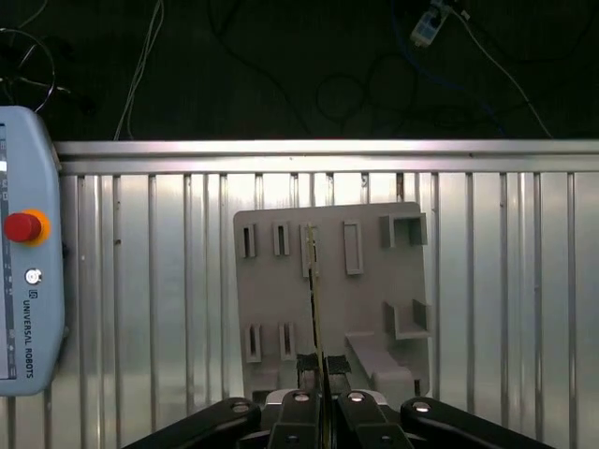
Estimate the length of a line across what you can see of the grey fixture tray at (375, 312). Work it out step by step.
True span ≈ 20.6 cm
Edges: (239, 312), (425, 302)
Span in the image = sqrt((425 - 239)^2 + (312 - 302)^2) = 186 px
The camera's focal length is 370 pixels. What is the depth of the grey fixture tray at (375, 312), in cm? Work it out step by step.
Distance from the camera = focal length * true span / span in the image = 370 * 20.6 / 186 = 41.0 cm
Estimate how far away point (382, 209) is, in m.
0.41
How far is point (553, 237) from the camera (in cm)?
42.1
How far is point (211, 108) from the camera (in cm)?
123.8
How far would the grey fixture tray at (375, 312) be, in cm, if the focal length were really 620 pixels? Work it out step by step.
Distance from the camera = focal length * true span / span in the image = 620 * 20.6 / 186 = 68.7 cm
